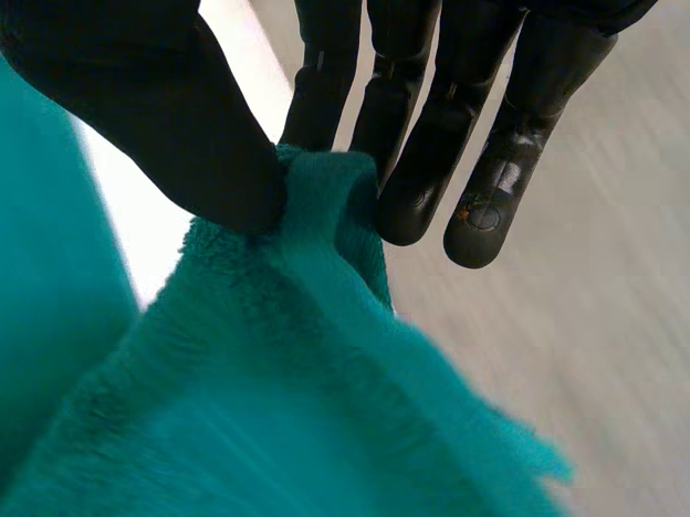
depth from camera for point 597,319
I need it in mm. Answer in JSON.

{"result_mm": 513}

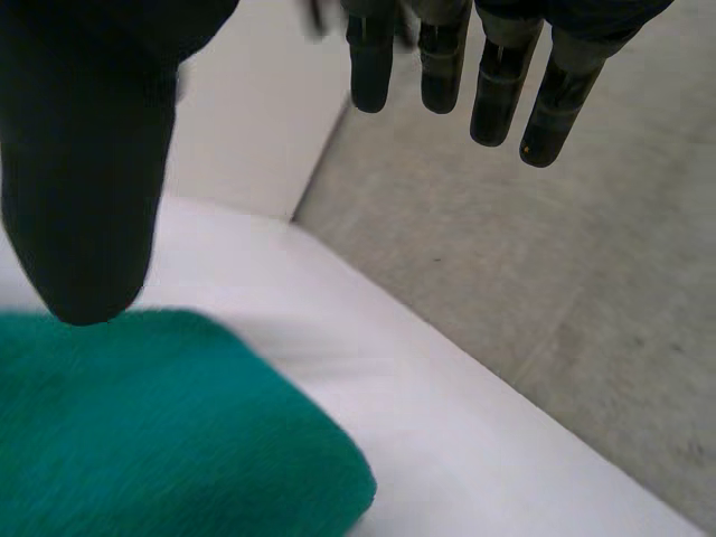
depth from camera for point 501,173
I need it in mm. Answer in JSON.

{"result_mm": 697}

